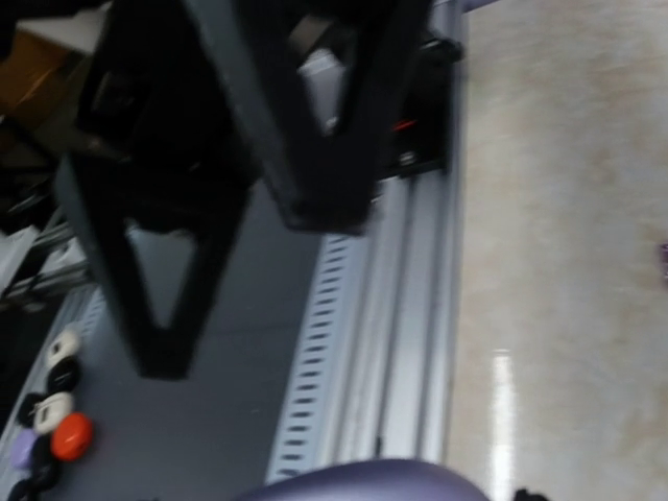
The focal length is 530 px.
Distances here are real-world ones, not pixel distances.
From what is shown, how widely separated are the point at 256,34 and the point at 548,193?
0.345m

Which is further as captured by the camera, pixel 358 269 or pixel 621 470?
pixel 358 269

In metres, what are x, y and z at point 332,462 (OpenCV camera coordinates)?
(0.002, 0.139, 0.335)

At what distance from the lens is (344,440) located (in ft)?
1.142

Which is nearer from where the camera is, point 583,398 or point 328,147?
point 328,147

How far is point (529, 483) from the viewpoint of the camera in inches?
10.54

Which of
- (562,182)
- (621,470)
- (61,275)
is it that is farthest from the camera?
(61,275)

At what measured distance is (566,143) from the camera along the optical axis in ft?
1.309

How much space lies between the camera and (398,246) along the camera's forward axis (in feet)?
1.417

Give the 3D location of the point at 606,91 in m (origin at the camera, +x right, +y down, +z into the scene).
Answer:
(0.234, -0.134, 0.407)

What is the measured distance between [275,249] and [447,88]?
0.235 metres

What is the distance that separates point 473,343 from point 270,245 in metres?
0.253

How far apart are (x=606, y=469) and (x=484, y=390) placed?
8.8 centimetres

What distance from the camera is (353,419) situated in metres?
0.355

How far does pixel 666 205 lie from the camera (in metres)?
0.318

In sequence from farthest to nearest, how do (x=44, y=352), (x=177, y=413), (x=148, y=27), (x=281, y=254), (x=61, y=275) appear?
(x=61, y=275) → (x=44, y=352) → (x=281, y=254) → (x=177, y=413) → (x=148, y=27)

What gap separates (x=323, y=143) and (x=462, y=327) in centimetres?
29.3

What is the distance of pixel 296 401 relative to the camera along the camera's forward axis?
39.1cm

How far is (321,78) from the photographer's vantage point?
678mm

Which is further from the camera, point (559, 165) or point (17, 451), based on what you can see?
point (17, 451)

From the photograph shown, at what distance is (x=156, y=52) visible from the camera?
0.136 metres

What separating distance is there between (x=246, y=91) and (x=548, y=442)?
0.886 feet

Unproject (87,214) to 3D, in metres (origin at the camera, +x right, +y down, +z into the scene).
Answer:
(-0.072, -0.011, 0.151)
